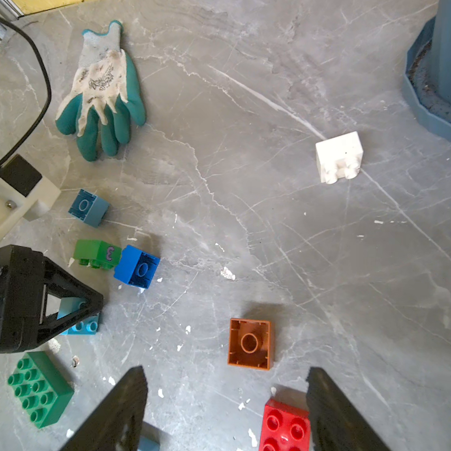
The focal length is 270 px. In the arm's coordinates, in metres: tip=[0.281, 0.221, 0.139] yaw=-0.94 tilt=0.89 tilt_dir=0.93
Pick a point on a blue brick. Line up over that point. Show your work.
Blue brick: pixel (136, 269)
Going straight down, the gripper lands at: (278, 360)
Offset right in the picture ≈ -0.126 m
Offset up in the picture ≈ 0.072 m
Picture right, in the arm's axes = (cos(yaw), sin(yaw)) = (cos(-0.94), sin(-0.94)) = (0.590, -0.808)
Picture up, in the arm's axes = (-sin(yaw), cos(yaw)) = (0.808, 0.590)
Move = offset right * picture right + offset up * picture up = -0.126 * (0.590, -0.808) + 0.072 * (0.808, 0.590) = (-0.016, 0.144) m
Goal = tip + move = (0.281, 0.221) + (-0.016, 0.144) = (0.265, 0.365) m
Length of the move = sqrt((-0.016)^2 + 0.144^2) = 0.145 m
Lined up before moving (within 0.02 m)? 0.145 >= 0.02, so no
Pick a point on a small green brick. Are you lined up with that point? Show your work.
Small green brick: pixel (42, 389)
Going straight down, the gripper lands at: (278, 360)
Offset right in the picture ≈ -0.221 m
Offset up in the picture ≈ -0.028 m
Picture right, in the arm's axes = (cos(yaw), sin(yaw)) = (cos(-0.94), sin(-0.94)) = (0.590, -0.808)
Picture up, in the arm's axes = (-sin(yaw), cos(yaw)) = (0.808, 0.590)
Move = offset right * picture right + offset up * picture up = -0.221 * (0.590, -0.808) + (-0.028) * (0.808, 0.590) = (-0.153, 0.162) m
Goal = tip + move = (0.281, 0.221) + (-0.153, 0.162) = (0.128, 0.383) m
Length of the move = sqrt((-0.153)^2 + 0.162^2) = 0.223 m
Lined up (within 0.02 m)? 0.223 >= 0.02, so no
